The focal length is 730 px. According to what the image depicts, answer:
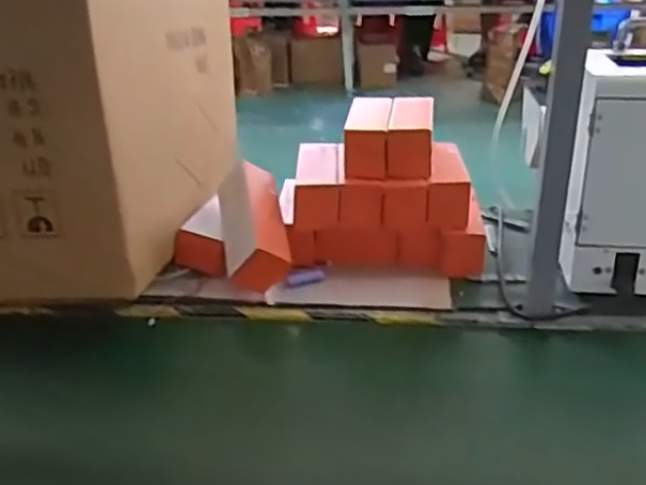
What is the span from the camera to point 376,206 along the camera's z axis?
94.1 centimetres

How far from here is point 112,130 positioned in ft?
2.644

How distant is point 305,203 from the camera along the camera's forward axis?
0.940 m

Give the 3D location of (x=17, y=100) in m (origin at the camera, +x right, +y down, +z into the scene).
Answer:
(-0.321, -0.149, 0.775)

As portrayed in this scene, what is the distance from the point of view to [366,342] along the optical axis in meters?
0.916

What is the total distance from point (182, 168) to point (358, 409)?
0.411m

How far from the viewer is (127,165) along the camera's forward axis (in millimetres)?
843

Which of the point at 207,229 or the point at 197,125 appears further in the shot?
the point at 197,125

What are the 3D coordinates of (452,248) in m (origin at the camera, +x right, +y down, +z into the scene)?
(0.171, 0.008, 0.959)

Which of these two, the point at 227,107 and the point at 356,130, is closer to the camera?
the point at 356,130

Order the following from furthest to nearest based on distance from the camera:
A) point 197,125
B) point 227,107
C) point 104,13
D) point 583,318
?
point 227,107 > point 197,125 > point 583,318 > point 104,13

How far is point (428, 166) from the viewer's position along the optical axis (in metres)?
0.940

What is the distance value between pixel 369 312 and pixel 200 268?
243 mm

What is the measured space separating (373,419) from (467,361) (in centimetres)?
13.8

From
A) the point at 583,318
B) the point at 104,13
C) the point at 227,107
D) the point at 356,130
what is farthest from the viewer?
the point at 227,107

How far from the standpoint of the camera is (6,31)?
759 millimetres

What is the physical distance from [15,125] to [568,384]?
691 mm

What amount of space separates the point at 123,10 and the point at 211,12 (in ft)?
1.172

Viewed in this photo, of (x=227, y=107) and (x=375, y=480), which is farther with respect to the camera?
(x=227, y=107)

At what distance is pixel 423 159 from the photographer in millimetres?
939

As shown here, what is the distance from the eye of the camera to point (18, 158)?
0.791m

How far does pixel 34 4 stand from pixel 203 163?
40.8cm

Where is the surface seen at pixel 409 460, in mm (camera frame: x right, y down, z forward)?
(108, 271, 898)
